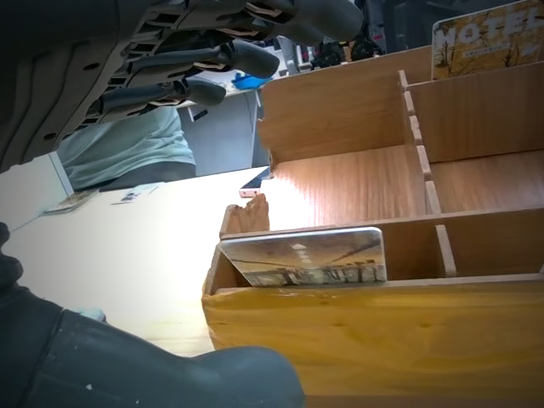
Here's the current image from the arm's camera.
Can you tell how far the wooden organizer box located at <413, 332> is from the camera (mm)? 134 millimetres.
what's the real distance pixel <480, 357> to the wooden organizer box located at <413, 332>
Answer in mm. 25 millimetres.
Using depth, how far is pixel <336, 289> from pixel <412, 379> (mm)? 47 millimetres.
